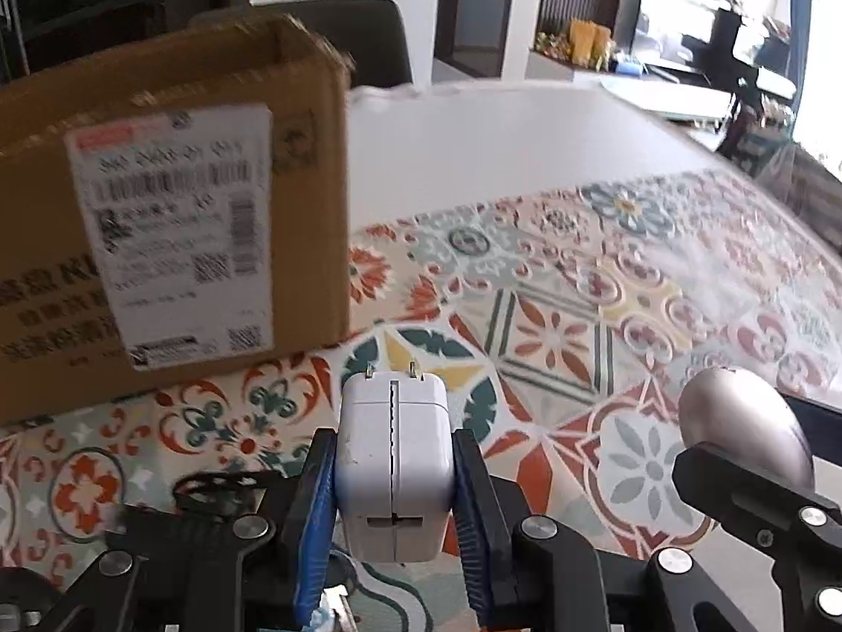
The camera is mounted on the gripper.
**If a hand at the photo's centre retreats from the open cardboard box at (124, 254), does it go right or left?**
right

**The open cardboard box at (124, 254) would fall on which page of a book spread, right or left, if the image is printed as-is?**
left

